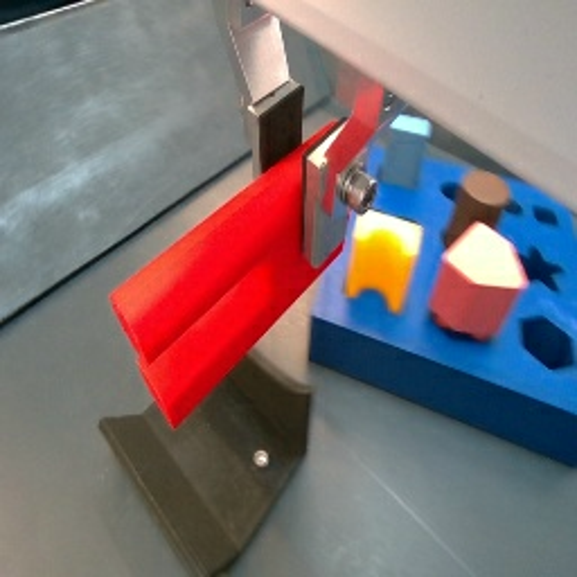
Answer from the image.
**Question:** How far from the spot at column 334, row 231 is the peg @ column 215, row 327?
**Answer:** 2.3 inches

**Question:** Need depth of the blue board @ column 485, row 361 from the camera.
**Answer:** 10.7 inches

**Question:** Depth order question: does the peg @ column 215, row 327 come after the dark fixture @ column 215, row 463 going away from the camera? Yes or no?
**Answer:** no

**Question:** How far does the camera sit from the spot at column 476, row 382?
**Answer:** 10.5 inches

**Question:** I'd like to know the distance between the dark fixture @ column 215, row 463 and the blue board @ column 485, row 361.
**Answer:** 8.6 inches

